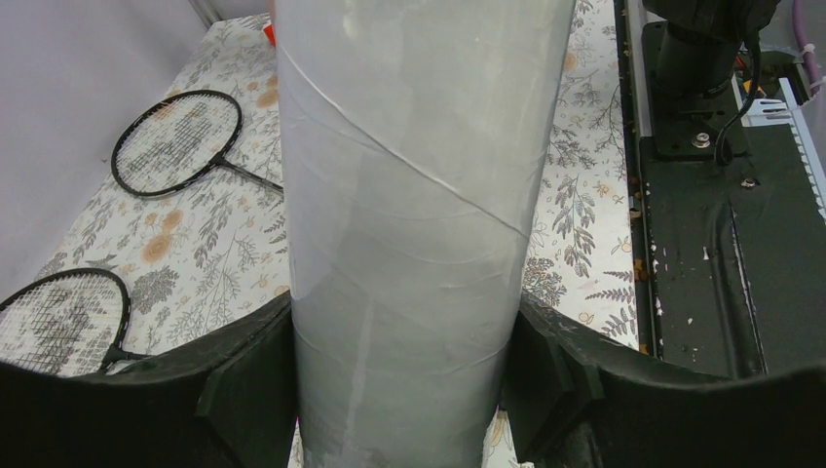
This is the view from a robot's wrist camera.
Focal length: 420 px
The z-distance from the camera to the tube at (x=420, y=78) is 70mm.
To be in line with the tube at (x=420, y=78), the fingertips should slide 3mm right.
